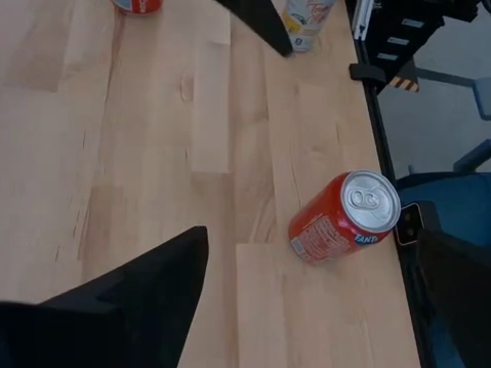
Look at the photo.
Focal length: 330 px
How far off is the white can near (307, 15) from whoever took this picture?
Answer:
16.5 in
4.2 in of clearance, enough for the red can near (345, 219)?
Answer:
yes
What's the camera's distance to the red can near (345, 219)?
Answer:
10.3 in
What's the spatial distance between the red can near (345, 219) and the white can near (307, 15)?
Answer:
11.4 in
